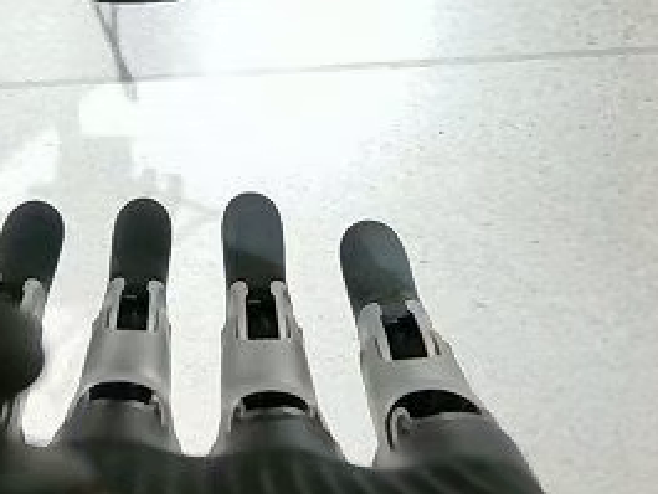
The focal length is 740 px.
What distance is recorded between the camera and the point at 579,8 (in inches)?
22.05

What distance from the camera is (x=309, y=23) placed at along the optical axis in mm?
531

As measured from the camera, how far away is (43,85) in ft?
1.681

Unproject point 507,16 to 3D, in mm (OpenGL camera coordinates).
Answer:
(127, 167, -554)

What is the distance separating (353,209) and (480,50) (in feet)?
0.486

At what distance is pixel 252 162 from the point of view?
55.9cm

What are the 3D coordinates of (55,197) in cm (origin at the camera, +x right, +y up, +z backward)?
(-20.8, 3.5, -54.4)

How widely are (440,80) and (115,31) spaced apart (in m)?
0.242

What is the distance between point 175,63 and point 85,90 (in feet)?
0.232

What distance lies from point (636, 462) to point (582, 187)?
0.232 meters

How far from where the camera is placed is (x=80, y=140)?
532 mm

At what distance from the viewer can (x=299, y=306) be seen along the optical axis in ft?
1.981

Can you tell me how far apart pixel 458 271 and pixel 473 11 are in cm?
19.8

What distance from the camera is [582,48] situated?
570 millimetres

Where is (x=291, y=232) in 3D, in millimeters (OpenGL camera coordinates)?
(-28, 11, -583)

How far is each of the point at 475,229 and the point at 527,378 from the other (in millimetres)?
129

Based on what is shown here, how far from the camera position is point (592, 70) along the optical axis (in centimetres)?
57.7

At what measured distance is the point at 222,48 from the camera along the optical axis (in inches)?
20.72
